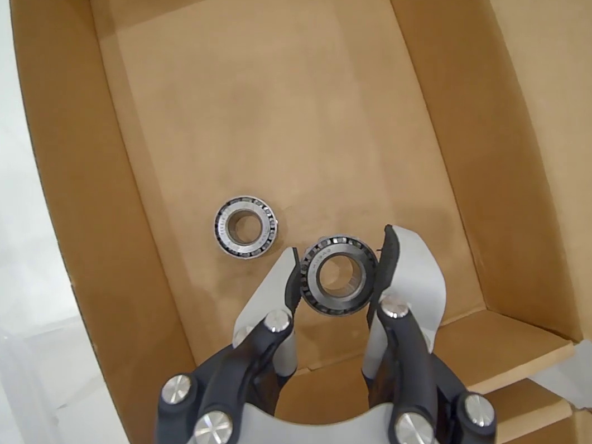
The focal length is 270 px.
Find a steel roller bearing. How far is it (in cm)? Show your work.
Location: (346, 299)
Endpoints: (329, 315), (344, 235)
Span in pixels = sqrt((344 - 329)^2 + (315 - 235)^2) = 81 px
Physical span ≈ 3.7 cm
Depth = focal length * physical span / span in pixels = 270 * 3.7 / 81 = 12.3 cm
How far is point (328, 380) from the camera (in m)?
0.159
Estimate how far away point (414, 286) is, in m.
0.095
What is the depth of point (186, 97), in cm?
16.9
